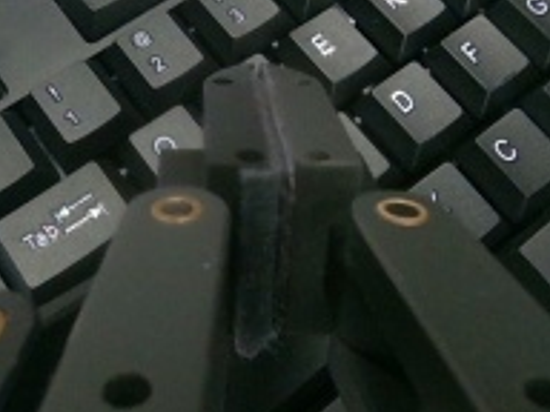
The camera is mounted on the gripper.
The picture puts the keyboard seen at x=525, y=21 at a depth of 5.1 inches.
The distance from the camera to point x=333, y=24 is 4.9 inches.
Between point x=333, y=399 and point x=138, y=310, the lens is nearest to point x=138, y=310.
